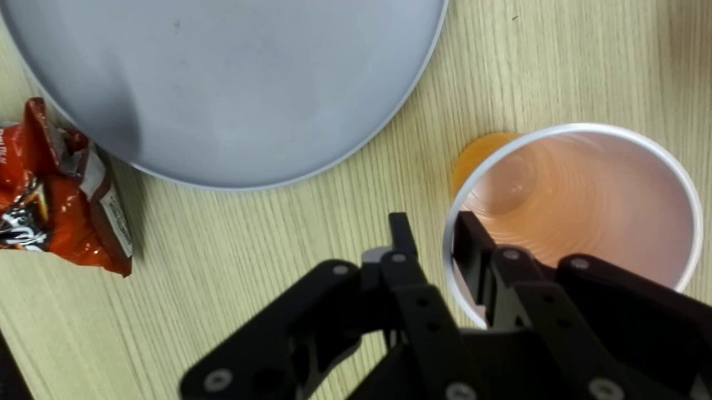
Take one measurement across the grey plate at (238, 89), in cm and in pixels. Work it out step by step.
Actual size ≈ 22.2 cm
Edges: (45, 95), (408, 95)
Apparent size = 408 − 45 = 363 px
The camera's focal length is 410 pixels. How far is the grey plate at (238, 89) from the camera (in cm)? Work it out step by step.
Distance from the camera = focal length × actual size ÷ apparent size = 410 × 22.2 ÷ 363 = 25.1 cm
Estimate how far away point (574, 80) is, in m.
0.251
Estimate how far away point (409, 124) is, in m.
0.264
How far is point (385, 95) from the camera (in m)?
0.254
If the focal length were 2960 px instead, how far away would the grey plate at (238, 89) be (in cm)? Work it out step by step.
Distance from the camera = focal length × actual size ÷ apparent size = 2960 × 22.2 ÷ 363 = 181.0 cm
